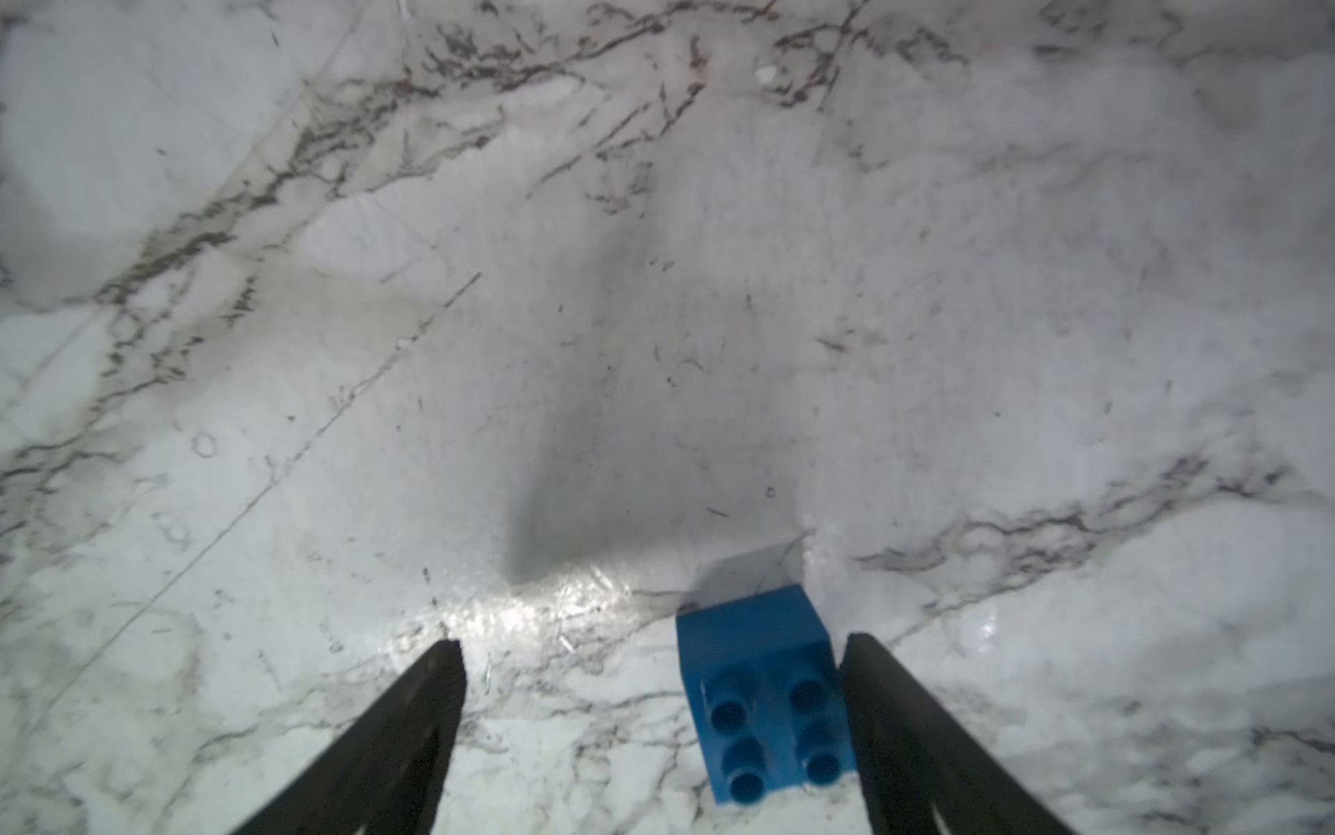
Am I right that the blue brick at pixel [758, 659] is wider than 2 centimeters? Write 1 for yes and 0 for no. 1
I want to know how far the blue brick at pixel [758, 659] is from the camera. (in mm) approx. 95 millimeters
